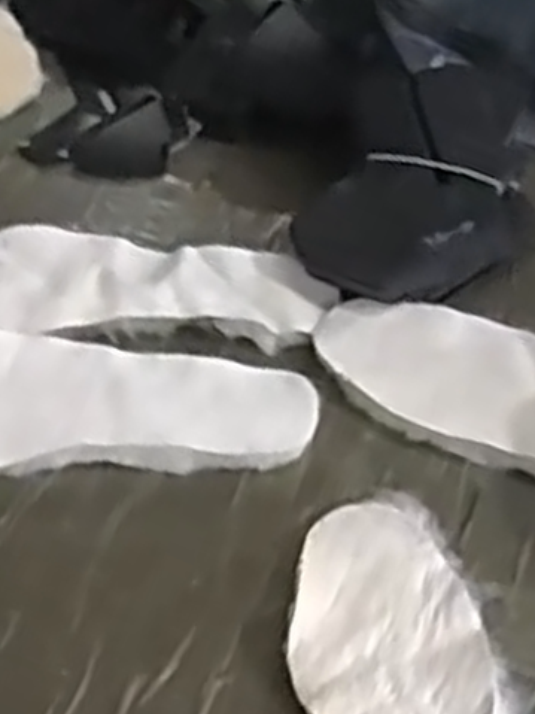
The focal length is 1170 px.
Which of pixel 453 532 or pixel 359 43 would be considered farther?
pixel 359 43

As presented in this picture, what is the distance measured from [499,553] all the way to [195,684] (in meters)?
0.174

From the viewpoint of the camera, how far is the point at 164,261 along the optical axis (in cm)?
73.8

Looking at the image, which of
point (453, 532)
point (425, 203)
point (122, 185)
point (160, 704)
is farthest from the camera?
point (122, 185)

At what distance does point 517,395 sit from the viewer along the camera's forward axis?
665 mm

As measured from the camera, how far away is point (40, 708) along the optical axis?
546 millimetres

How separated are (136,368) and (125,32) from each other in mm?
408

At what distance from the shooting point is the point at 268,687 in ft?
1.817

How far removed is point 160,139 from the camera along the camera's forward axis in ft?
2.801

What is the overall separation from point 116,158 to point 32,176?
6.1 cm

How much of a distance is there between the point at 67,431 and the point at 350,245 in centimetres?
21.3

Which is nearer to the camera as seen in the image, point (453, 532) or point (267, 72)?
point (453, 532)

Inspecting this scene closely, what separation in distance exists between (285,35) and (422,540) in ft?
1.394

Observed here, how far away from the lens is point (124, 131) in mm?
858

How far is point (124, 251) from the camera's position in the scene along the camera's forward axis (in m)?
0.746

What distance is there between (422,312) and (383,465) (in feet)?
0.358

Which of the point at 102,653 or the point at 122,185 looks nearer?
the point at 102,653

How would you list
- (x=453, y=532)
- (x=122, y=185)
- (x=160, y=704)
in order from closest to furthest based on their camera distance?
(x=160, y=704) < (x=453, y=532) < (x=122, y=185)

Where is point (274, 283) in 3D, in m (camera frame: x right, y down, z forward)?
(0.005, -0.045, 0.724)

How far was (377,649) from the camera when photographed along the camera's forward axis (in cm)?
55.3

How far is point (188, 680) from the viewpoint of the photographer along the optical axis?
0.557 metres

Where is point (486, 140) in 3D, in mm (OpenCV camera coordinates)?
(138, -136, 749)

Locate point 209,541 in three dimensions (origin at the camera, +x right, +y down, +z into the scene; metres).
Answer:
(-0.031, 0.097, 0.615)
